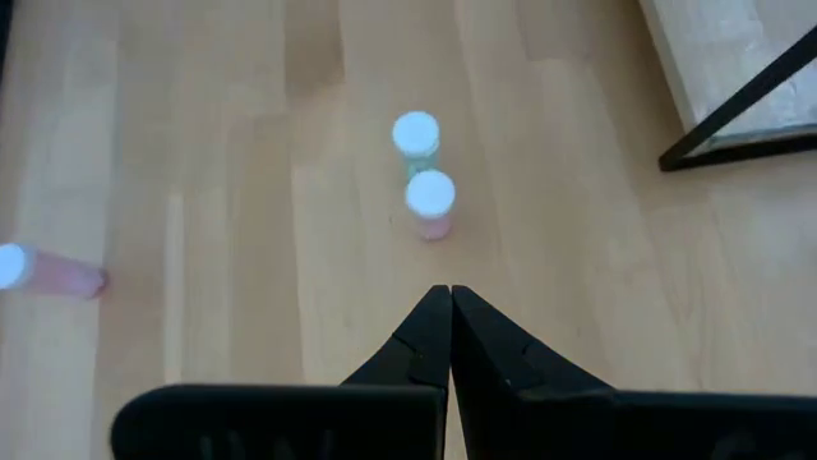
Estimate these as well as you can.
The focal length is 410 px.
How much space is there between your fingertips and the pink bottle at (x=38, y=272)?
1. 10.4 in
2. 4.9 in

1

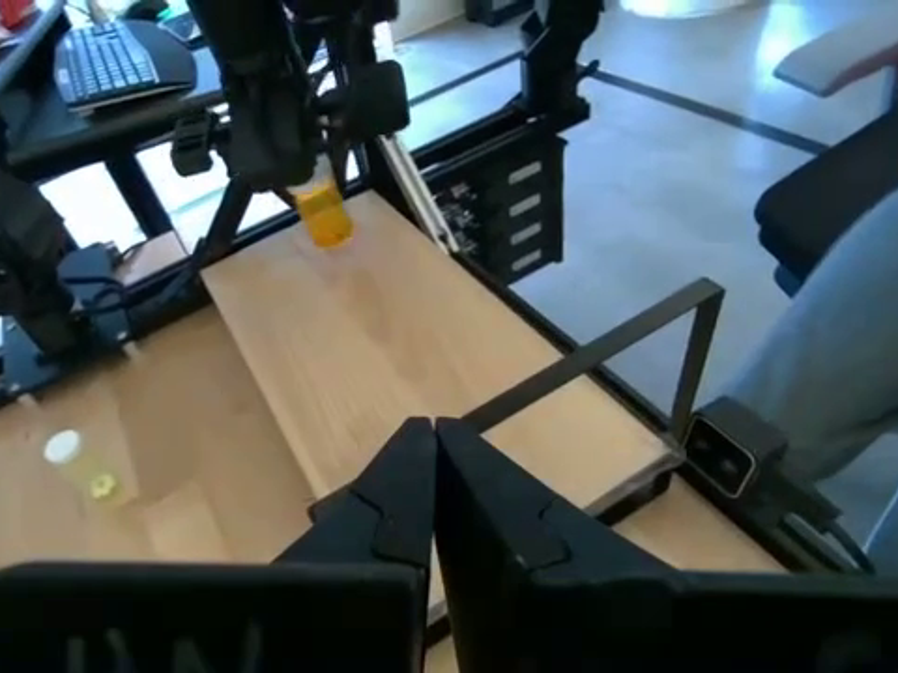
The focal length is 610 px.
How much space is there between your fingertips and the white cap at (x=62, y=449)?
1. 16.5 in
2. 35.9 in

1

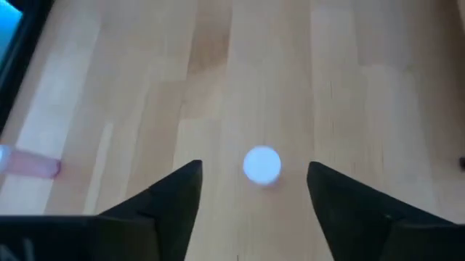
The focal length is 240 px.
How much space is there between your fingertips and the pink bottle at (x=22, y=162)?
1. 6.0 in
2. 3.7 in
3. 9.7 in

3

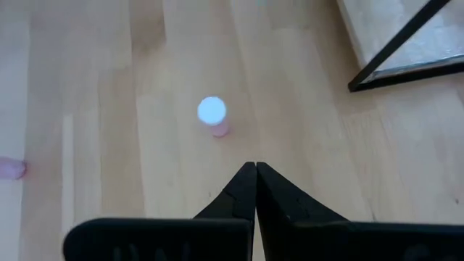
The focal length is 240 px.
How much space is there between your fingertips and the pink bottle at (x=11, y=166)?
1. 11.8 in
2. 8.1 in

1

